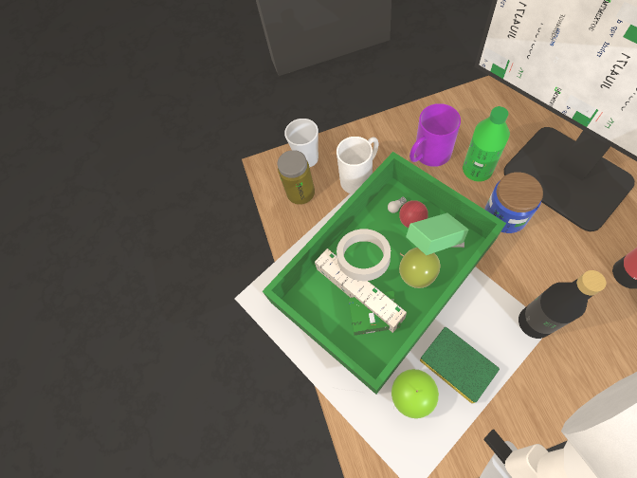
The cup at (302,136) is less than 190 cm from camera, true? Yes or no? yes
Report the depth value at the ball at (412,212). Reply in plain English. Looking through the camera, the ball at (412,212) is about 82.6 cm away.
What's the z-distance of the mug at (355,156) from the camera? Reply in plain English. The camera's distance to the mug at (355,156) comes out to 91.0 cm.
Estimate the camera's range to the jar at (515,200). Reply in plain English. The jar at (515,200) is at a depth of 76.6 cm.
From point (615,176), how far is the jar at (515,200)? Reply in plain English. The distance from point (615,176) to the jar at (515,200) is 27.7 cm.
